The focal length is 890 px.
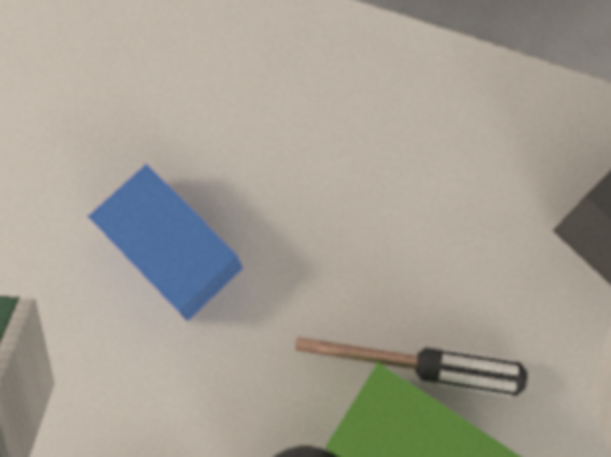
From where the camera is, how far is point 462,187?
40.0 centimetres

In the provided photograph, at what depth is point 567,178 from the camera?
40.0 centimetres

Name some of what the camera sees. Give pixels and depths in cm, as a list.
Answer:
- screwdriver [435,367]: 36.6 cm
- block [425,453]: 32.3 cm

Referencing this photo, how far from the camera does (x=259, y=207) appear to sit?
40.1 centimetres

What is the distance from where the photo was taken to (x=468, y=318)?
38.5 cm

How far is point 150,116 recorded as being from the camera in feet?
1.355

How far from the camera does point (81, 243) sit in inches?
15.68

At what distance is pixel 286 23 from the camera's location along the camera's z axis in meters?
0.424

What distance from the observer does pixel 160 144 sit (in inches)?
16.12
